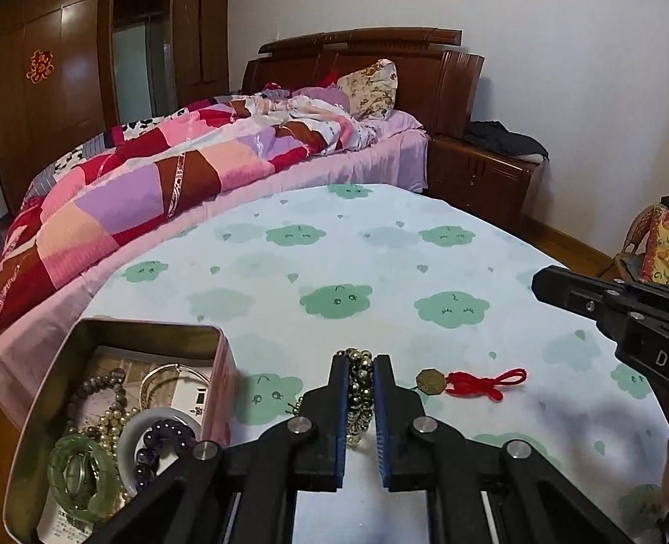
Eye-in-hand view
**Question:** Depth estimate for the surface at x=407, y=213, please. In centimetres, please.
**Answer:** about 39.5 cm

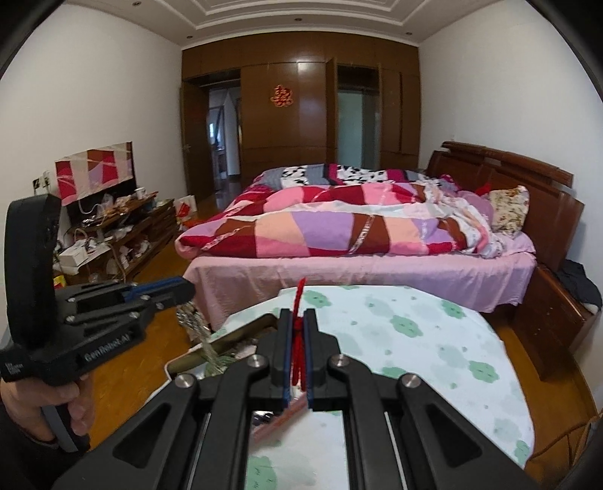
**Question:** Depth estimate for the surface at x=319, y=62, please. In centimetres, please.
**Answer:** about 230.8 cm

